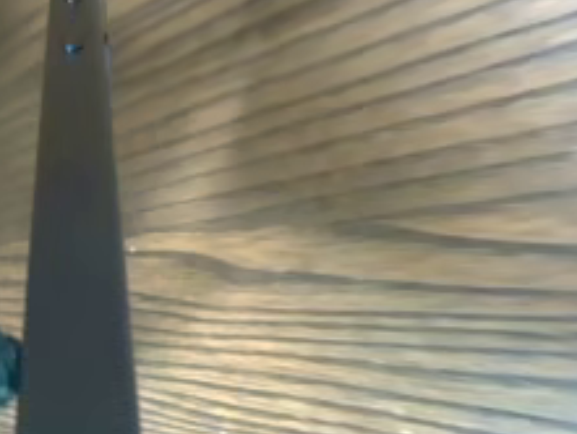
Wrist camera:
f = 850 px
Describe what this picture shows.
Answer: A long dark grey bar runs up the left side in front of a brown wood-grain surface, with a bit of something teal at the left edge.
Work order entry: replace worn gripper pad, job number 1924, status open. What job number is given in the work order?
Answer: The job number is 1924.
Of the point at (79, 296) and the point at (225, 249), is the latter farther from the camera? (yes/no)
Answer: yes
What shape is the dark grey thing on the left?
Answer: A long, straight, tapering bar
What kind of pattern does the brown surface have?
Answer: It has dark, wavy wood-grain lines running across it.
